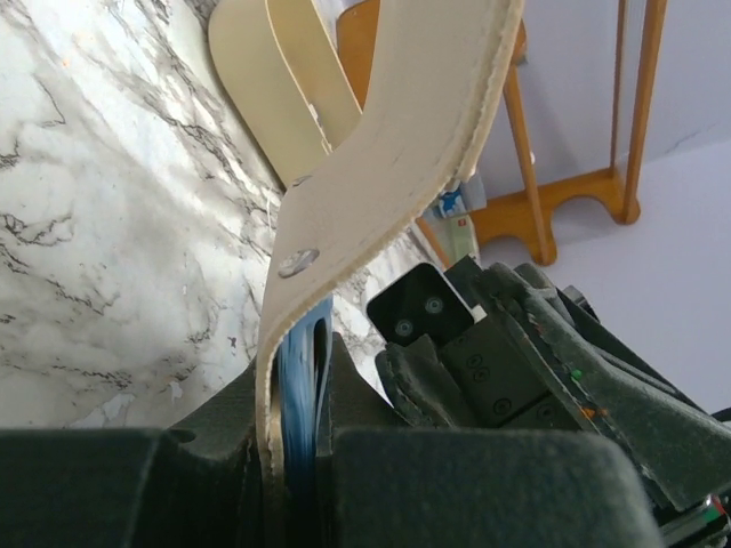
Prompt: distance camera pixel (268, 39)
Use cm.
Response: 25.3 cm

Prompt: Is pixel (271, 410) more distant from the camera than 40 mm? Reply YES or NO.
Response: YES

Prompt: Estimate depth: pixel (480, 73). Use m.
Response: 0.062 m

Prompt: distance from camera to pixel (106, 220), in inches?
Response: 7.0 in

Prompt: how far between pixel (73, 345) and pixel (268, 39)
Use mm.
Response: 181 mm

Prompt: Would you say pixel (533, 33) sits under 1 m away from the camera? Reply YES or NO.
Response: YES

